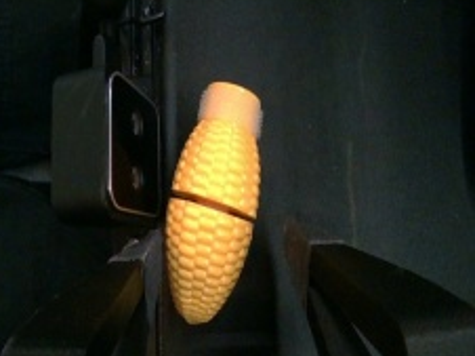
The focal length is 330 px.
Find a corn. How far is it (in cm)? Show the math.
Location: (213, 209)
Edges: (170, 195), (254, 212)
Size in the image = sqrt((254 - 170)^2 + (212 - 195)^2) = 86 px
Actual size: about 3.7 cm
Distance = focal length * actual size / size in the image = 330 * 3.7 / 86 = 14.2 cm
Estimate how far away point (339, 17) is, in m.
0.180
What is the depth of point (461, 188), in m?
0.166
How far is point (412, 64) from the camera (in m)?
0.175
